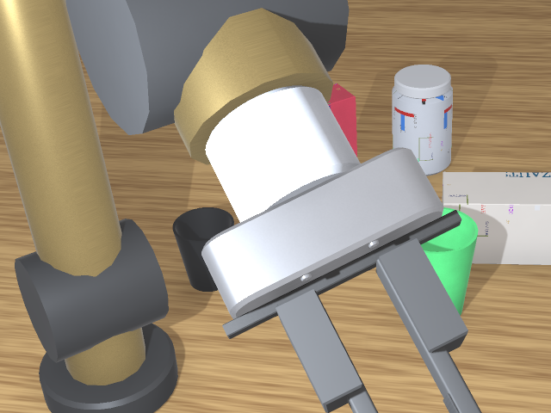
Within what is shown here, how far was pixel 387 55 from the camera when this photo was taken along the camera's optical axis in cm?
160.1

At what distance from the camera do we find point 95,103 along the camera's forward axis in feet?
5.028

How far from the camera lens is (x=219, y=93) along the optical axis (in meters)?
0.461

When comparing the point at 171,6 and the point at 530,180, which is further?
the point at 530,180

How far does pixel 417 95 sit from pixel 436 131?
0.055 m

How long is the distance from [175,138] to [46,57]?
61.5cm

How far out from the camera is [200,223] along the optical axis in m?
1.137

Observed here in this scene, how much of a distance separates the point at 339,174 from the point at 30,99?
43.3 centimetres

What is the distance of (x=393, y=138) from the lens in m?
1.292

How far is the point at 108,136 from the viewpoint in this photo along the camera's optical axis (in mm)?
1444

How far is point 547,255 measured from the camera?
1115 mm

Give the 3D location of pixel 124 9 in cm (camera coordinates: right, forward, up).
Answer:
(-6.8, 45.4, 8.9)

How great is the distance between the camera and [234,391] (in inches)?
39.04

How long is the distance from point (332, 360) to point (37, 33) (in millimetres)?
470

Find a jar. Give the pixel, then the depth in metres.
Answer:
(424, 115), 1.240 metres

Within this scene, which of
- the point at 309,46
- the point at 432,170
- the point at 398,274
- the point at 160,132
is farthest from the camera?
the point at 160,132

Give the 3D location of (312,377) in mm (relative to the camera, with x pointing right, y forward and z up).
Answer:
(16, 437, -74)

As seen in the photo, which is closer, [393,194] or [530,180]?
[393,194]
